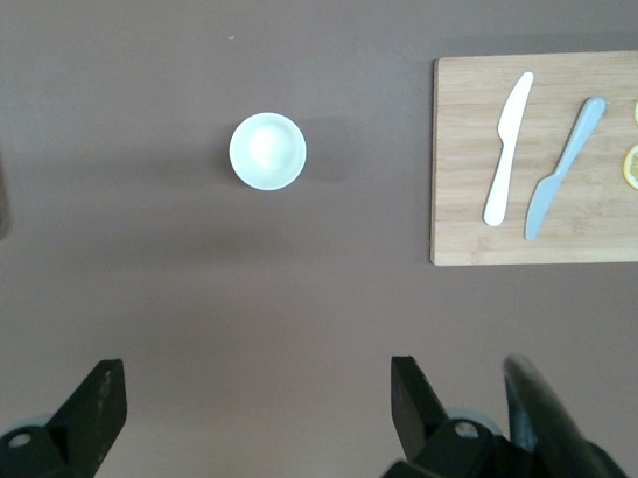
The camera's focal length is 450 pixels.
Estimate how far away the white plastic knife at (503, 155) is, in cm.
49.7
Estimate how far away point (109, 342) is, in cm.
57.0
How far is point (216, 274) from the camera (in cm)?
55.1
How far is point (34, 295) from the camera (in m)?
0.56
